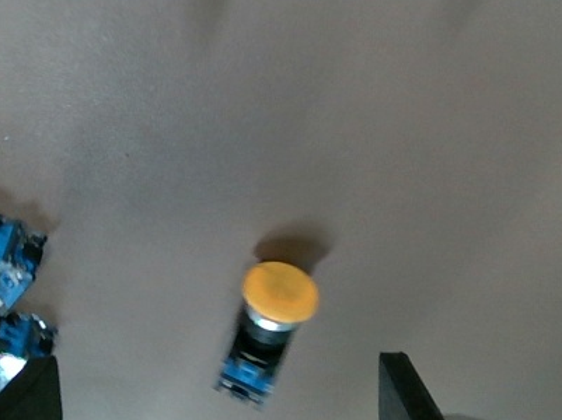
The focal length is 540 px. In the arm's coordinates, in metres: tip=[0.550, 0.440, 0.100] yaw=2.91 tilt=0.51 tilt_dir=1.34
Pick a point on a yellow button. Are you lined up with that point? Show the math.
Yellow button: pixel (278, 289)
Spot straight below the gripper: (228, 163)
Error right in the image ≈ 0.023 m
Error up in the image ≈ -0.061 m
Image right, in the arm's axes = (cos(yaw), sin(yaw)) = (cos(2.91), sin(2.91)) = (-0.973, 0.230)
Image up, in the arm's axes = (-sin(yaw), cos(yaw)) = (-0.230, -0.973)
Move = error right × image right + error up × image up = 0.023 × (-0.973, 0.230) + (-0.061) × (-0.230, -0.973) = (-0.008, 0.065) m
Goal = tip + move = (0.550, 0.440) + (-0.008, 0.065) = (0.542, 0.505) m
Length of the move = √((-0.008)² + 0.065²) = 0.065 m
Lined up (within 0.02 m)? 0.065 ≥ 0.02, so no
